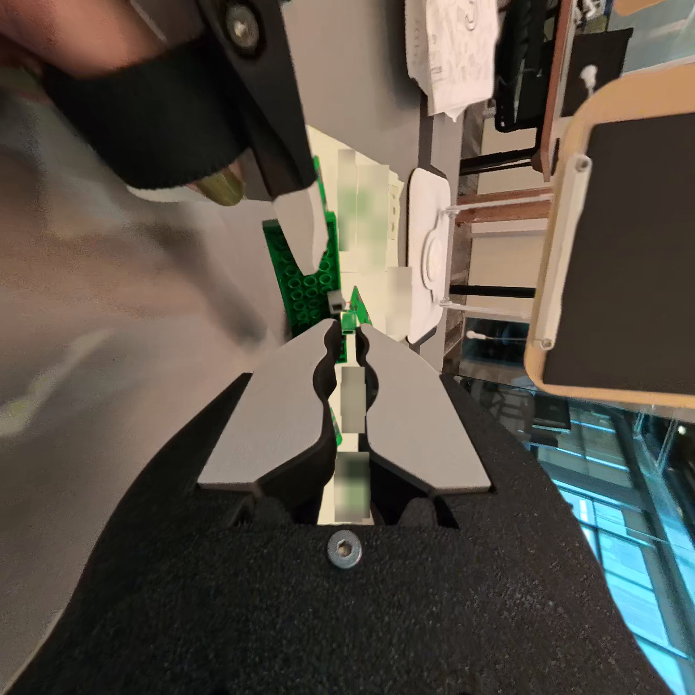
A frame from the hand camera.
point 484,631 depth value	4.1 cm
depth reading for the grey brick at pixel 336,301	14.8 cm
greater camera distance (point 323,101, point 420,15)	point 420,15
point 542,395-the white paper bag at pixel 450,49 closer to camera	the white paper bag at pixel 450,49
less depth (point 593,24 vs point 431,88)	point 431,88
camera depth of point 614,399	36.8 cm
